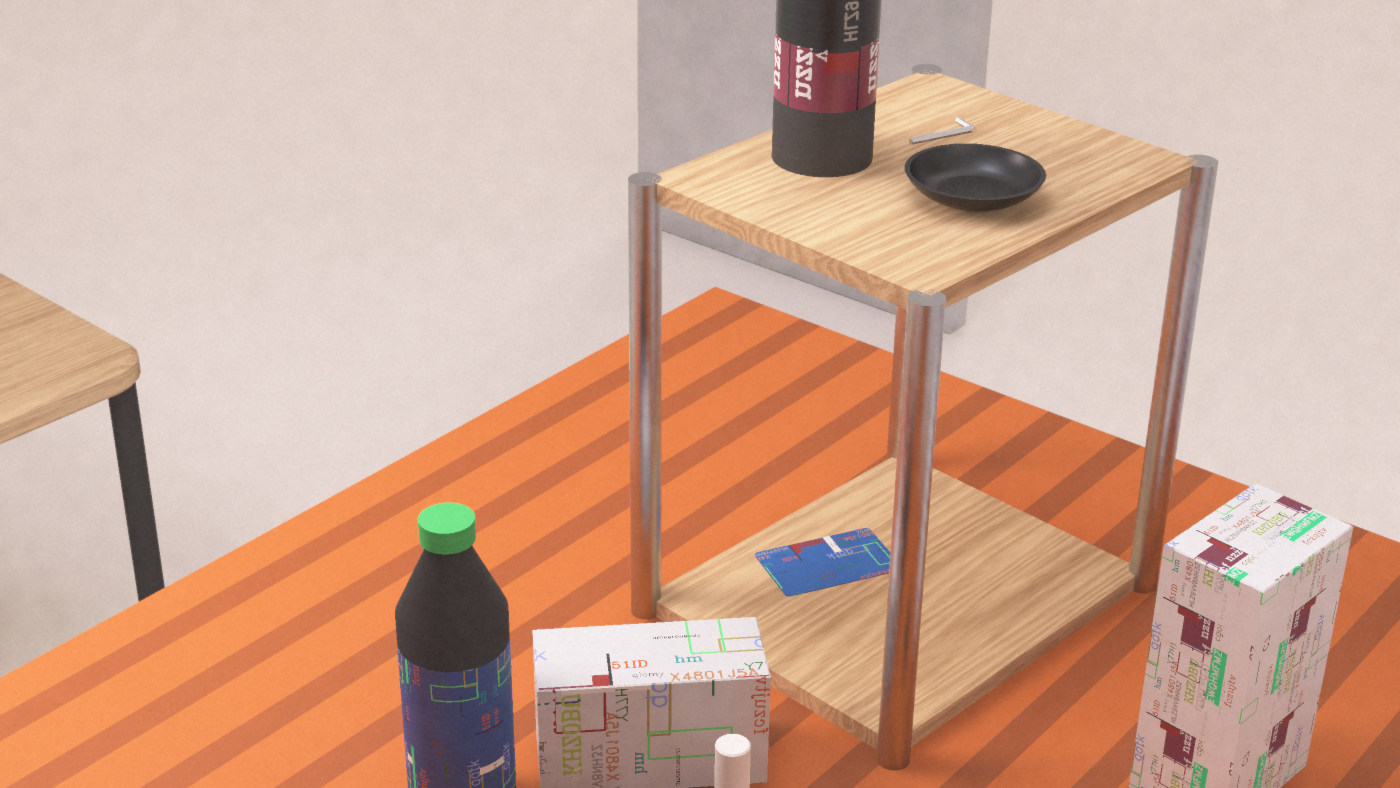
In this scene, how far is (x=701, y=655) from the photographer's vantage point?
3.882ft

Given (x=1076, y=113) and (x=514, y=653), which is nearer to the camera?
(x=514, y=653)

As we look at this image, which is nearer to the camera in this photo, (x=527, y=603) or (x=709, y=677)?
(x=709, y=677)

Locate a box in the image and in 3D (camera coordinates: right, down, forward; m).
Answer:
[1239, 645], at (0.288, 0.134, 1.108)

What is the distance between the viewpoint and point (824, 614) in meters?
1.330

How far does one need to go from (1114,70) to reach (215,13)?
180.5 centimetres

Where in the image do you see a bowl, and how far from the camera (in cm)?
(974,176), 119.9 cm

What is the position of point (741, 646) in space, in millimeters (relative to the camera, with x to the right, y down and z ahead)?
(24, 145, 1191)

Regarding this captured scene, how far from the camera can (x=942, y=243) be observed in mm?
1130

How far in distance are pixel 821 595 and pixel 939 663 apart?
0.100m

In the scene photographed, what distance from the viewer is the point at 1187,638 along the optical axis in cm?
113.2

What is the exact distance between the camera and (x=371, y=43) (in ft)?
13.388

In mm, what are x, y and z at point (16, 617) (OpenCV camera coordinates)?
(-794, 260, 2410)

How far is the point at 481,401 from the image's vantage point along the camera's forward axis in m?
2.859

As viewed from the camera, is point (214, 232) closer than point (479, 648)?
No

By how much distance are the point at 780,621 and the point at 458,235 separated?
2084 mm

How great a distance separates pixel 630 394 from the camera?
1.268 m

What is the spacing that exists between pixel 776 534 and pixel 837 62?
37.1 centimetres

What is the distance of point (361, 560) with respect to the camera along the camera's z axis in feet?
4.591
